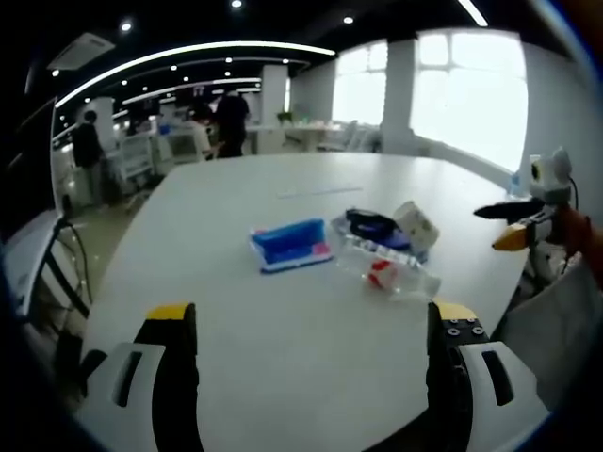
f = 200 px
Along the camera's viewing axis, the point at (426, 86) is 2.0 meters out.
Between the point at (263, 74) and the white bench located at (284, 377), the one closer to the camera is the white bench located at (284, 377).
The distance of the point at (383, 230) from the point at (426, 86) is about 2.9 meters.
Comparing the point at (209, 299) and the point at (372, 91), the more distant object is the point at (372, 91).
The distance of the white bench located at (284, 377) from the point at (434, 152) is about 2.8 meters.
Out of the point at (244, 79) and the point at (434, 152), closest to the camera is the point at (434, 152).
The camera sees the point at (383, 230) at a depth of 0.4 meters.
